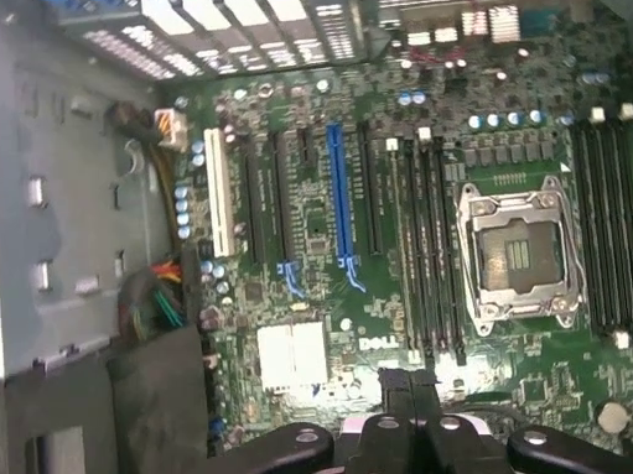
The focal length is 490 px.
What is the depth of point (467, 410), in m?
0.32
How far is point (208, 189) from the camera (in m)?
0.34
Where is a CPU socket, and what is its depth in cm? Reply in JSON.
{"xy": [522, 264], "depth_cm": 32.8}
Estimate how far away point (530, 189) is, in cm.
33.2
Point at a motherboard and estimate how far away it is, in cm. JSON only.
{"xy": [427, 206], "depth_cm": 33.0}
